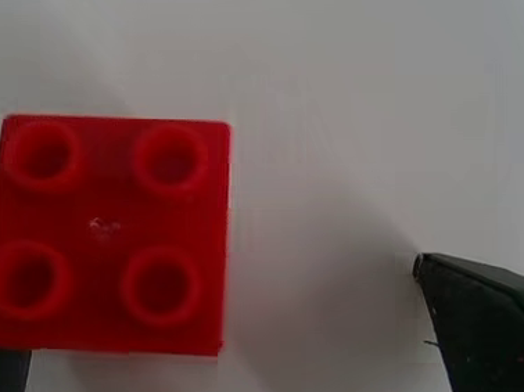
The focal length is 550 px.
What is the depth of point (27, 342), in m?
0.066
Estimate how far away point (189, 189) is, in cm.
7.0
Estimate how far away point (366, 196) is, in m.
0.106
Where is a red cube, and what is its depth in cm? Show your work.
Location: (104, 256)
Edges: (95, 349), (104, 117)
Apparent span = sqrt((104 - 95)**2 + (349 - 117)**2) = 232 px
Actual span ~ 3.0 cm
Distance from the camera = focal length * actual span / apparent span = 550 * 3.0 / 232 = 7.1 cm
